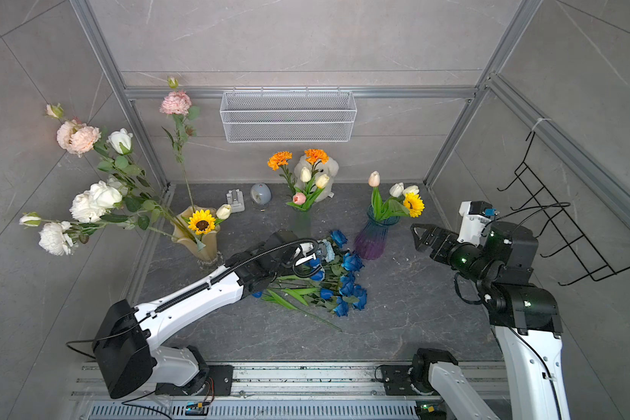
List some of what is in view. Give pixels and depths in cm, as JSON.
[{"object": "peach rose pair top", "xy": [76, 137], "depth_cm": 62.5}, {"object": "pink rose", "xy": [175, 102], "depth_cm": 74.8}, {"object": "small white rose", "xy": [53, 237], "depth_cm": 52.6}, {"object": "white rose tall stem", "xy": [120, 139], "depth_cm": 70.2}]
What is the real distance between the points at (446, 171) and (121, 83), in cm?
128.0
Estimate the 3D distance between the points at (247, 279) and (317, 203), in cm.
68.2
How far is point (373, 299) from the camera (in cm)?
90.1
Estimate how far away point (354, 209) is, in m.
1.143
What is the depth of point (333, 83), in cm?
92.8
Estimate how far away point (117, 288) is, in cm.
90.4
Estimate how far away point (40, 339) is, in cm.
65.4
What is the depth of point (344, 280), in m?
0.841
